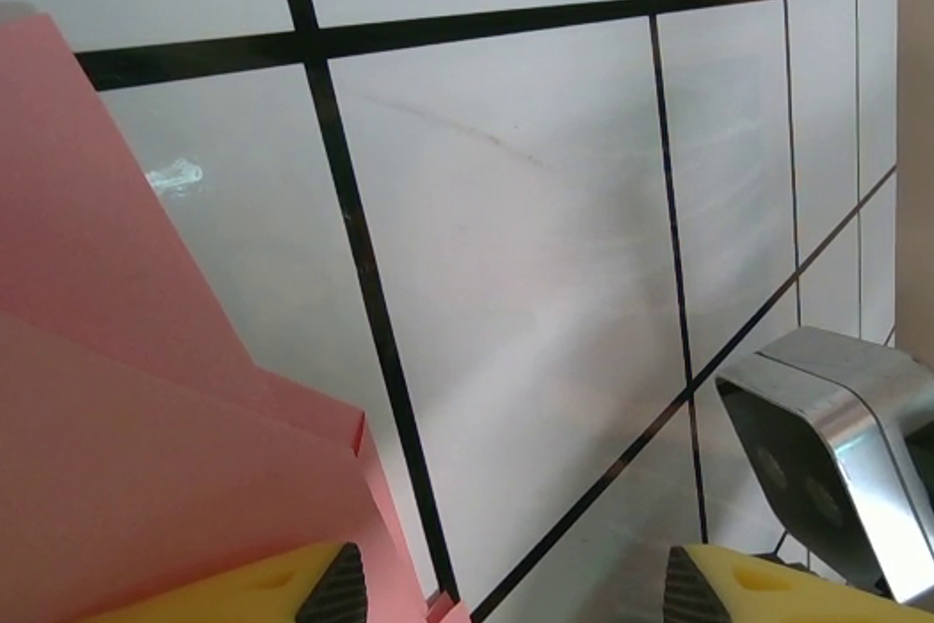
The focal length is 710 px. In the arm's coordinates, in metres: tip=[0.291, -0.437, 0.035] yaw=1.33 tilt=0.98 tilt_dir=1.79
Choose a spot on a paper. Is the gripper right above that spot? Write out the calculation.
Paper: pixel (114, 422)
Spot straight below the gripper: (391, 534)
Error right in the image ≈ -0.040 m
Error up in the image ≈ 0.024 m
Image right, in the arm's axes = (cos(yaw), sin(yaw)) = (cos(1.33), sin(1.33)) = (0.238, 0.971)
Image up, in the arm's axes = (-sin(yaw), cos(yaw)) = (-0.971, 0.238)
Move = error right · image right + error up · image up = -0.040 · (0.238, 0.971) + 0.024 · (-0.971, 0.238) = (-0.033, -0.033) m
New position = tip + move = (0.291, -0.437) + (-0.033, -0.033) = (0.258, -0.470) m
Length of the move = √((-0.033)² + (-0.033)²) = 0.047 m
Lined up (within 0.02 m)? 0.047 ≥ 0.02, so no
